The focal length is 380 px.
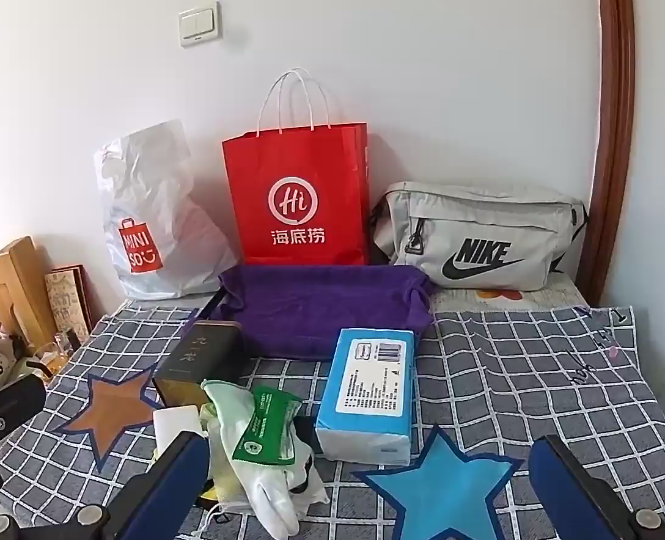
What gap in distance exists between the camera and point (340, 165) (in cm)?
59.3

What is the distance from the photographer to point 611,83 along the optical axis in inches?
20.37

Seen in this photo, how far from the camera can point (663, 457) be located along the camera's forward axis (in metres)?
0.255

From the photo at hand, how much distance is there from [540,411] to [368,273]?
36.6 cm

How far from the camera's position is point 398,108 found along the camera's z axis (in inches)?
25.68

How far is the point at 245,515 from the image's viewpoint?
294mm

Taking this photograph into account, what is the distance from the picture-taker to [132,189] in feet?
1.849

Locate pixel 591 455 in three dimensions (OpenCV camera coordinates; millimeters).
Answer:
(276, 190, 295)

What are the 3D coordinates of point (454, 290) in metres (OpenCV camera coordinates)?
(0.211, 0.033, 0.629)

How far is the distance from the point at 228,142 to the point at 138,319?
1.150ft

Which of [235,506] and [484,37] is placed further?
[484,37]

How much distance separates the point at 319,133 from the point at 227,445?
467 millimetres

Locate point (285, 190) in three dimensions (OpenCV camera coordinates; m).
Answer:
(-0.079, -0.134, 0.623)

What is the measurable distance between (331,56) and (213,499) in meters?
0.701

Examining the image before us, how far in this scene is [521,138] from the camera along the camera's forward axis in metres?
0.640

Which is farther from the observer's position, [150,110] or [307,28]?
[150,110]

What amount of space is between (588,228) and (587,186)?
9.5 centimetres

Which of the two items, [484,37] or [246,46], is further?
[246,46]

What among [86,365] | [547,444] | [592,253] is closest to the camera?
[547,444]

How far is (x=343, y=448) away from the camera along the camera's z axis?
0.334m

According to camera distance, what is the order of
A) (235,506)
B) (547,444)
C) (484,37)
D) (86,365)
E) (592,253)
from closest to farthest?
(547,444) < (235,506) < (86,365) < (484,37) < (592,253)

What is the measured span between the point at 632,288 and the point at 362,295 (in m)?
0.529

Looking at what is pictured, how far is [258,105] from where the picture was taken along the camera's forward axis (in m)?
0.677
